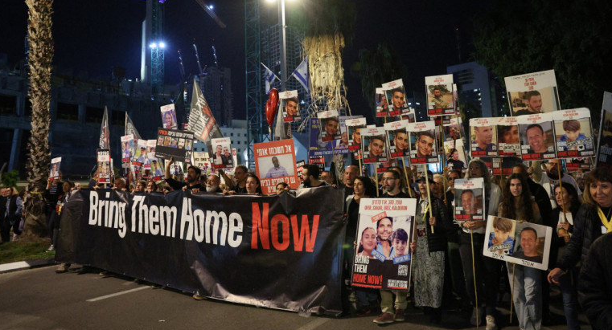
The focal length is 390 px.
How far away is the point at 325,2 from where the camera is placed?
1591 cm

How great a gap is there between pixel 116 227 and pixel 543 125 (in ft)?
24.5

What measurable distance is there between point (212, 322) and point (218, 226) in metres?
1.49

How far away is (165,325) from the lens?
481 cm

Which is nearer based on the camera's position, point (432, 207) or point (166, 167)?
point (432, 207)

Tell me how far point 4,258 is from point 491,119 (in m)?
11.8

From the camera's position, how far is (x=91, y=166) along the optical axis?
52.0 meters

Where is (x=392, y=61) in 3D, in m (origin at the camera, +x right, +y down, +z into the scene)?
(5.55, -6.69, 24.85)

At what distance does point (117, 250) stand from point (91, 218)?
120 centimetres

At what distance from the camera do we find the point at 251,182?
655cm

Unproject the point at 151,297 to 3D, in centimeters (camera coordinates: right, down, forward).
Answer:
(-244, 210, 610)

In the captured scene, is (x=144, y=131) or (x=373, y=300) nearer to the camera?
(x=373, y=300)

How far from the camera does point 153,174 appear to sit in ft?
35.9

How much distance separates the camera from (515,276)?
169 inches

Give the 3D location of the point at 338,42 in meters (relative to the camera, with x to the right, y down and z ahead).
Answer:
(1.33, -4.95, 15.50)

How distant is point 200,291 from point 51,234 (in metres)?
7.39

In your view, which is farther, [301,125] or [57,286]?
[301,125]

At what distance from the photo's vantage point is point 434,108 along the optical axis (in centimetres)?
611

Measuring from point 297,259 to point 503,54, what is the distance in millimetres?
15819

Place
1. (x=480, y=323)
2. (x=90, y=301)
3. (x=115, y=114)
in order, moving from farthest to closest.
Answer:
1. (x=115, y=114)
2. (x=90, y=301)
3. (x=480, y=323)

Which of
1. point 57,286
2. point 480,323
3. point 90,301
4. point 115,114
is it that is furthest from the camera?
point 115,114

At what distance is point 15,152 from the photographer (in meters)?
46.2

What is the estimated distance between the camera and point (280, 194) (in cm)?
531
